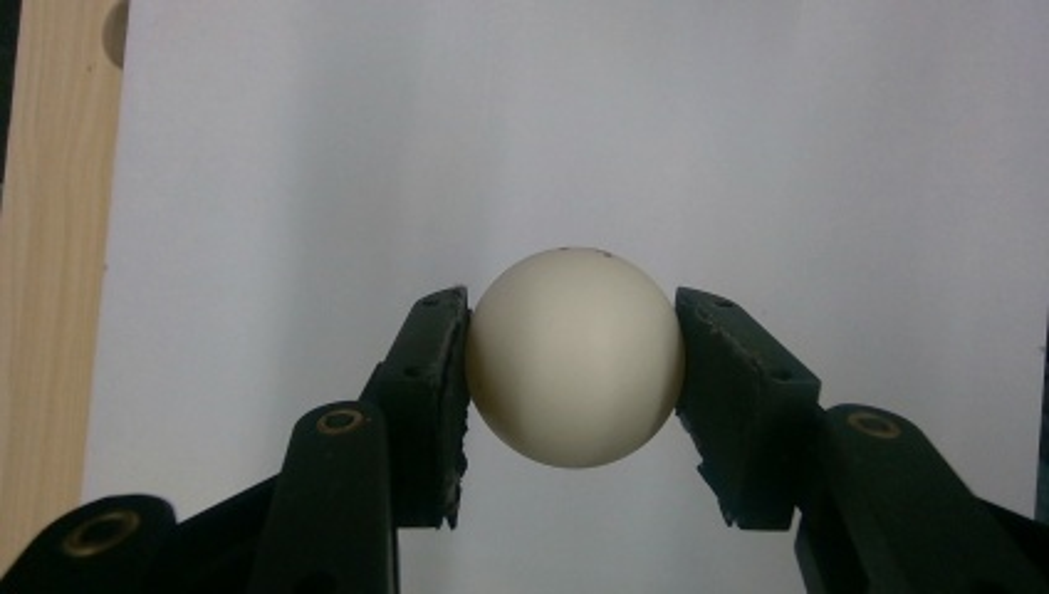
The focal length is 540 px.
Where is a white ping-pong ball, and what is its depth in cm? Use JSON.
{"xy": [572, 340], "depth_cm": 7.6}
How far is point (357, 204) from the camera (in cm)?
29.7
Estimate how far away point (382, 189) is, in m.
0.296
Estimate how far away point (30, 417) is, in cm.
33.9
